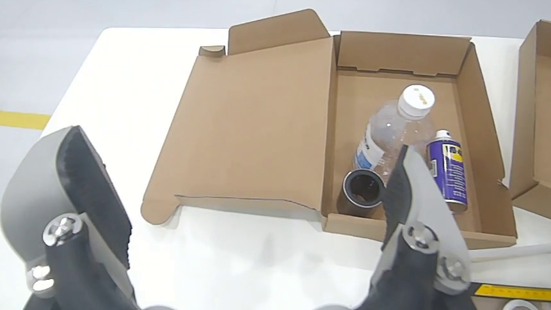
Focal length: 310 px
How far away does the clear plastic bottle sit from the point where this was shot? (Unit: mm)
308
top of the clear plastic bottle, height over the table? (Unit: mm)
183
